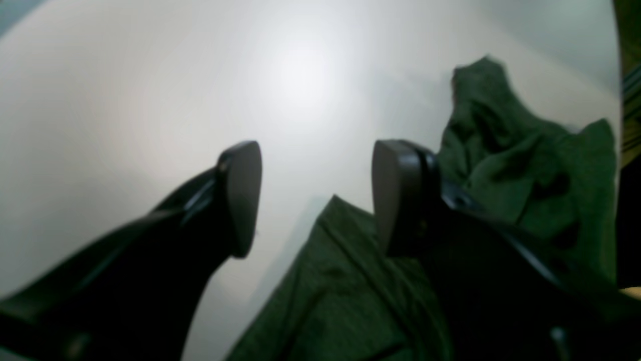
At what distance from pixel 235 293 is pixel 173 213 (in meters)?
0.124

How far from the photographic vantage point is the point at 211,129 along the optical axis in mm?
217

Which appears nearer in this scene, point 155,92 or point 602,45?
point 155,92

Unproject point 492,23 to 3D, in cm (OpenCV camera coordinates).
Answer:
(21.5, -20.7, 34.9)

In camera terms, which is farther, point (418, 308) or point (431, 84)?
point (431, 84)

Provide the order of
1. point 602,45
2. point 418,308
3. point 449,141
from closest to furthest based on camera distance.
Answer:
1. point 418,308
2. point 449,141
3. point 602,45

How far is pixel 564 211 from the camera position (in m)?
0.222

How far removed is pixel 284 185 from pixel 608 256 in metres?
0.270

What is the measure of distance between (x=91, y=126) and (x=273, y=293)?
183mm

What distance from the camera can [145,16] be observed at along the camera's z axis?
25.3 centimetres

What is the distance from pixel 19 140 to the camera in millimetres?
188

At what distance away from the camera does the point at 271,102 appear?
23.8cm

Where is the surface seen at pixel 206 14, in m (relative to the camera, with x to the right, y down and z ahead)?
(-0.118, -0.166, 0.267)

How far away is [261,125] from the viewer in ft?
0.746

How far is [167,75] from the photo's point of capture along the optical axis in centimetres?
23.0

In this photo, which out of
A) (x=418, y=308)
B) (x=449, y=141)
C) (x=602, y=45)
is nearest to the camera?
(x=418, y=308)

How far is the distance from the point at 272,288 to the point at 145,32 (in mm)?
252

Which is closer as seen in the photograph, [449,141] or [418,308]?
[418,308]

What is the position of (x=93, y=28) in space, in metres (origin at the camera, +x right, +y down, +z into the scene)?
(-0.207, -0.138, 0.238)

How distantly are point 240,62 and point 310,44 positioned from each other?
75 mm

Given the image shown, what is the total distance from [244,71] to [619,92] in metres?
0.461

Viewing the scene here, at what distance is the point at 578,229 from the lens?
8.68 inches

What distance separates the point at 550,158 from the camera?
0.772ft
